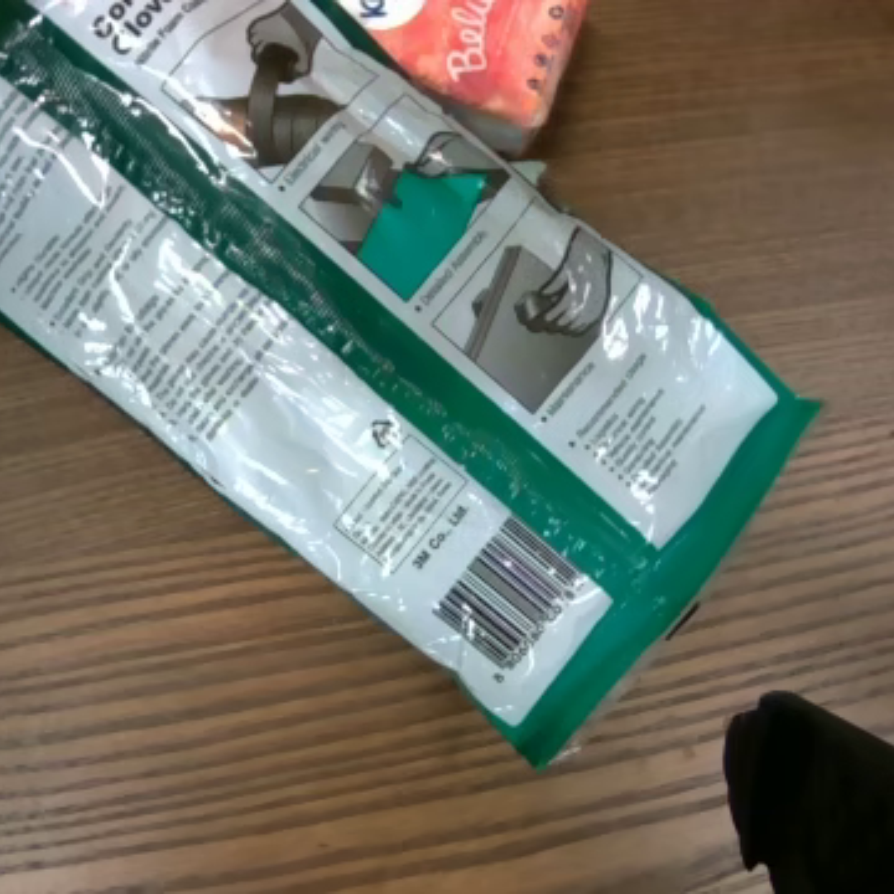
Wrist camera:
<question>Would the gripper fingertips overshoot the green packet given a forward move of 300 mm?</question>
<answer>Yep.</answer>
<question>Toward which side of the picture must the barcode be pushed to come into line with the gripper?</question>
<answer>left</answer>
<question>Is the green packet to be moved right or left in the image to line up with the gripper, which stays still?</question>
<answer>left</answer>
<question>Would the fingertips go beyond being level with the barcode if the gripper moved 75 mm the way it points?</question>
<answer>Nope.</answer>
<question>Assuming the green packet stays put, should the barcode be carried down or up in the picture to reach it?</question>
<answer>up</answer>
